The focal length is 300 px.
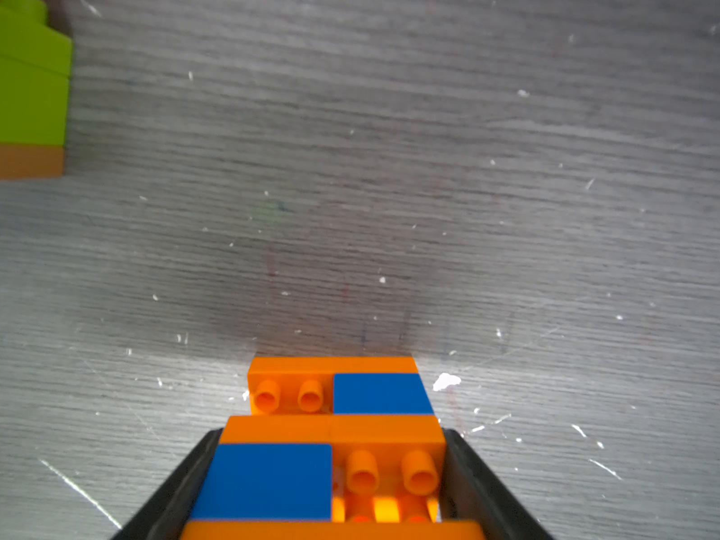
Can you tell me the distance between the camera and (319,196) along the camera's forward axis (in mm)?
99

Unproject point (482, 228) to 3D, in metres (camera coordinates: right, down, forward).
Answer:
(0.040, -0.013, 0.104)

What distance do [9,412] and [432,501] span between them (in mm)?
172

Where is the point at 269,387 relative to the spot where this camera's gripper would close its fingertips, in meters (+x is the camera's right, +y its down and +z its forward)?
(-0.026, -0.013, 0.009)

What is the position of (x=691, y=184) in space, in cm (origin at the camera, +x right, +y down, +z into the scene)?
(10.5, -2.5, 10.3)

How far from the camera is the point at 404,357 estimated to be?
117 millimetres

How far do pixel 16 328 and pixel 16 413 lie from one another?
4.0cm

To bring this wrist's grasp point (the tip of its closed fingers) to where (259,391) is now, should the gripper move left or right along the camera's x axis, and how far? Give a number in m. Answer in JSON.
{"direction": "left", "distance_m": 0.030}

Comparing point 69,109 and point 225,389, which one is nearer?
point 69,109

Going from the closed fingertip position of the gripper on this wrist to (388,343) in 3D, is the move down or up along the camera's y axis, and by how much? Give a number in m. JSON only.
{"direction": "up", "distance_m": 0.025}

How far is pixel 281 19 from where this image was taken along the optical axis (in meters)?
0.08

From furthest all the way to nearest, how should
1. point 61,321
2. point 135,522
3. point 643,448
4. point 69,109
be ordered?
point 643,448 → point 61,321 → point 69,109 → point 135,522

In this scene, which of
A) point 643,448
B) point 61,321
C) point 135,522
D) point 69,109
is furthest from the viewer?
point 643,448

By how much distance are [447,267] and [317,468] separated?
0.07m

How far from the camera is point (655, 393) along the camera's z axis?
12.8 cm

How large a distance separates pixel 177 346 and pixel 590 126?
0.16 meters

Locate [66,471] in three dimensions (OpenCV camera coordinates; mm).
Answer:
(-134, 86, 129)

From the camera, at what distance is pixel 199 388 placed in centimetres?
11.9

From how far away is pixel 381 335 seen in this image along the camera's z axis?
0.377 feet

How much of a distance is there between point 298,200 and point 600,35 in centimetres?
9.7

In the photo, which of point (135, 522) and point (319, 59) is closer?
point (135, 522)

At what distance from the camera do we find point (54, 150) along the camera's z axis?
85 millimetres

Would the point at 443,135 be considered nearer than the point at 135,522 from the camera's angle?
No

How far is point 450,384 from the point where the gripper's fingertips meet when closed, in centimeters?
5.0

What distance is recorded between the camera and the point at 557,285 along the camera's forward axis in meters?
0.11

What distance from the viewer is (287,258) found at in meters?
0.10
